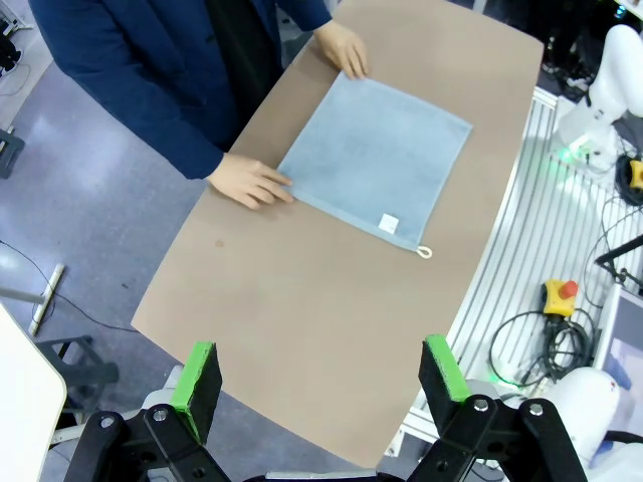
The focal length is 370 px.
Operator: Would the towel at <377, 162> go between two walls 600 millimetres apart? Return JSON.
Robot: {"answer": true}
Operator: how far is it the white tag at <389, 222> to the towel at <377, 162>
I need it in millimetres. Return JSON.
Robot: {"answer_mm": 138}
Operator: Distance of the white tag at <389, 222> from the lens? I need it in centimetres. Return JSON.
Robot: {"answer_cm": 72.5}
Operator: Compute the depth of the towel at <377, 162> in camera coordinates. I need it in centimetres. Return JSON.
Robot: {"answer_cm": 76.0}
